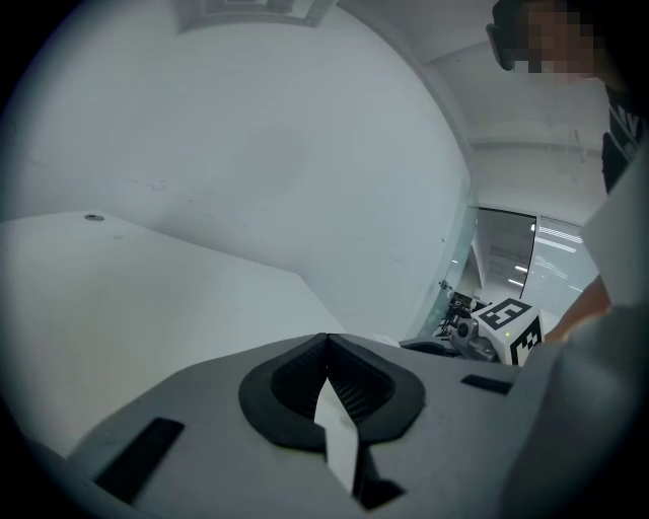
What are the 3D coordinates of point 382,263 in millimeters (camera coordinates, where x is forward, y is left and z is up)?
(933, -365, -21)

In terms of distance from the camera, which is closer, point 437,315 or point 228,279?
point 228,279

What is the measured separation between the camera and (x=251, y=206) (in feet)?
1.662

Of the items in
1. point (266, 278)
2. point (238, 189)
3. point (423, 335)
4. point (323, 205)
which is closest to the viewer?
point (266, 278)

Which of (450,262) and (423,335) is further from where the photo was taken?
(423,335)

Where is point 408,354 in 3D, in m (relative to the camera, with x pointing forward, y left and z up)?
(0.066, -0.043, -0.049)

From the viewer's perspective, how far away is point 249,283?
0.349 metres

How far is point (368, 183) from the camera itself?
2.374 feet

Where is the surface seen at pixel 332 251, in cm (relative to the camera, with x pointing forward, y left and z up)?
(72.6, -3.3, 3.8)

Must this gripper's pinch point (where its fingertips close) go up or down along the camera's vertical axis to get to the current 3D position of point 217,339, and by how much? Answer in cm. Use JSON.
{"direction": "down", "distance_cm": 4.8}

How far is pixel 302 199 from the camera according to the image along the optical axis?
23.22 inches

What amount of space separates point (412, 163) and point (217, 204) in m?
1.131

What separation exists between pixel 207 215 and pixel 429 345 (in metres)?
0.668

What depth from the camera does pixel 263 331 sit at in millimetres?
216

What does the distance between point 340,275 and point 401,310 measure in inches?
32.61

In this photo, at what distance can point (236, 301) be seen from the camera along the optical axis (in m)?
0.255

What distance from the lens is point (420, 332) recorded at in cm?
158.0

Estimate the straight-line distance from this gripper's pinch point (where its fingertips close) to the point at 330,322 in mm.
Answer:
237

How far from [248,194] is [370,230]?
2.025 feet

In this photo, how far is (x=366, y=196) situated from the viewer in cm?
73.7

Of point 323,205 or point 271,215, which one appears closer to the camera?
point 271,215

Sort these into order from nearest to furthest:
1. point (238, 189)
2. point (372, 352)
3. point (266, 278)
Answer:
point (372, 352), point (266, 278), point (238, 189)

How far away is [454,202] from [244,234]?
77.54 inches

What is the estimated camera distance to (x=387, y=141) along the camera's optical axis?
27.87 inches

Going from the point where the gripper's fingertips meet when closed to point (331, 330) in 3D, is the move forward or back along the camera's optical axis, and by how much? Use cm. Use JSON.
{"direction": "forward", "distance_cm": 18.9}

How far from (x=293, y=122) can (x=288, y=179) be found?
244 millimetres

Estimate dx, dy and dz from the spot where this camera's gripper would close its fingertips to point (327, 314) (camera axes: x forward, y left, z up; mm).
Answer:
(253, 3, -82)
